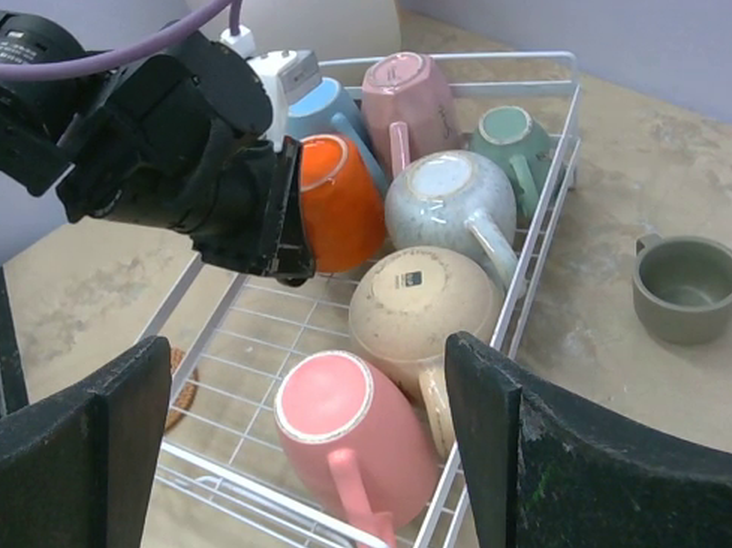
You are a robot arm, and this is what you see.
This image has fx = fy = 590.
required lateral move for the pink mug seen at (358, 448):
right
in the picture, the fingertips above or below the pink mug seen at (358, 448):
above
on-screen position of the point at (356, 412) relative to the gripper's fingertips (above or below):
below
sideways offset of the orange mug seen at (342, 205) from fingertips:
25 mm to the right
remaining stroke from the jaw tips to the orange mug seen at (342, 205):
246 mm
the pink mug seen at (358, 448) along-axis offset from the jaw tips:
40 mm
